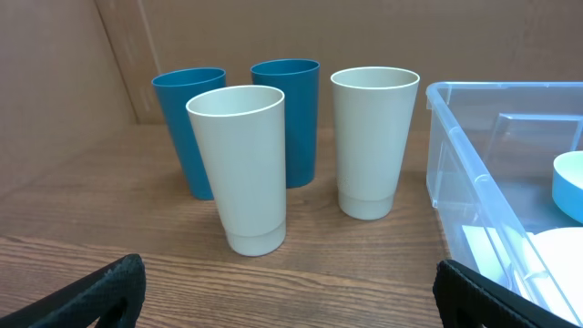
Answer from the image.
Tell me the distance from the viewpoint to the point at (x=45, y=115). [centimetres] 52.8
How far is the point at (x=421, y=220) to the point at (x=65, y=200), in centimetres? 51.2
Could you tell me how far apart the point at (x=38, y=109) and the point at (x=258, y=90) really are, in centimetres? 46.5
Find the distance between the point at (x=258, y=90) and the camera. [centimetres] 30.6
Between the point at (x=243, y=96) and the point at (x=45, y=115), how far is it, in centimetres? 45.2
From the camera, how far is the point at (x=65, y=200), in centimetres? 44.8
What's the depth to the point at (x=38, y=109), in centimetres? 51.7
